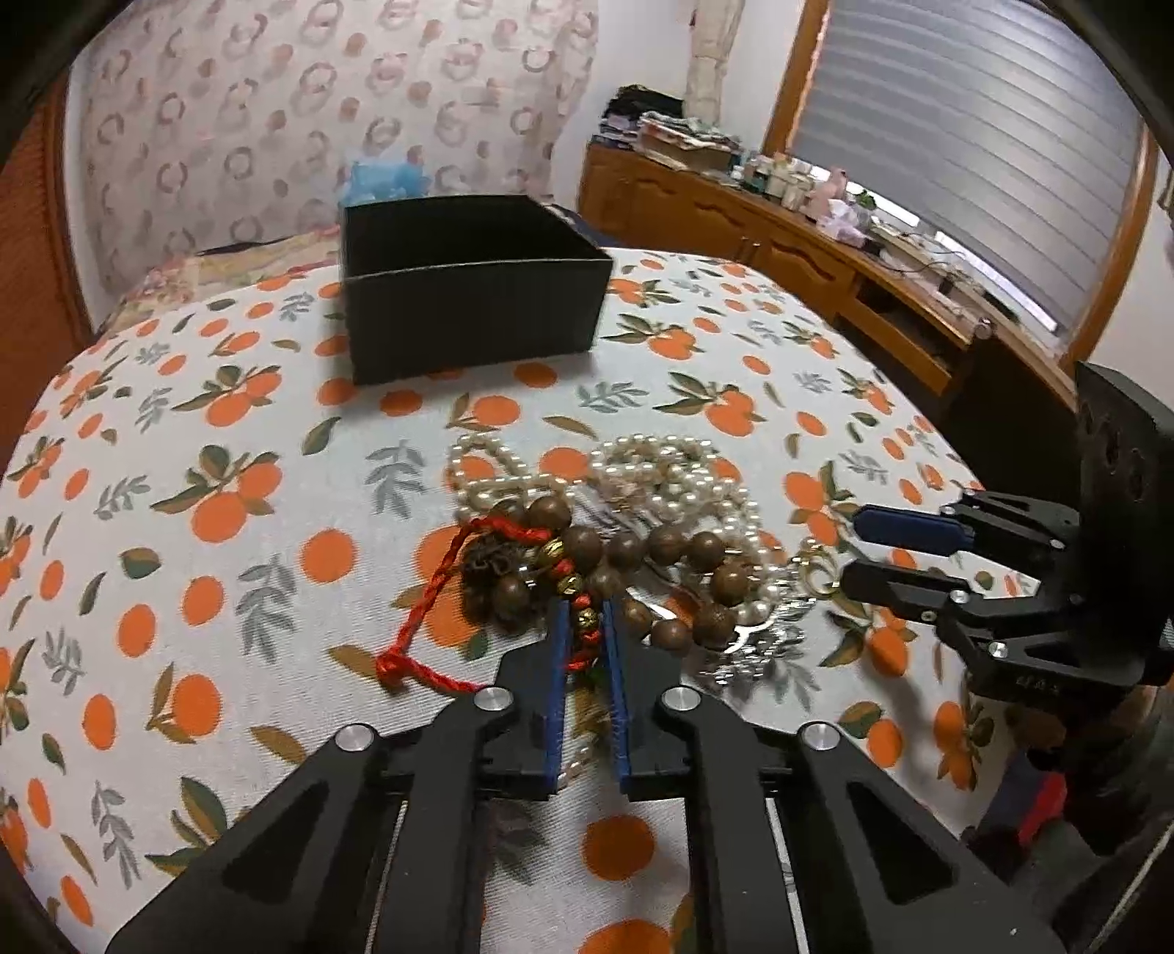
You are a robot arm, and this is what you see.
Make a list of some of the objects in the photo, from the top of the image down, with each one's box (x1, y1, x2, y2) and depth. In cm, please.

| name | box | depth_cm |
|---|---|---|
| wooden cabinet | [578, 149, 632, 237] | 181.3 |
| blue plastic bag | [339, 161, 431, 206] | 139.6 |
| wooden cabinet | [626, 169, 695, 252] | 155.2 |
| wooden cabinet | [684, 189, 765, 262] | 136.8 |
| black open box | [340, 194, 613, 385] | 16.6 |
| wooden cabinet | [747, 228, 856, 321] | 110.9 |
| white pearl necklace | [449, 434, 789, 627] | 17.6 |

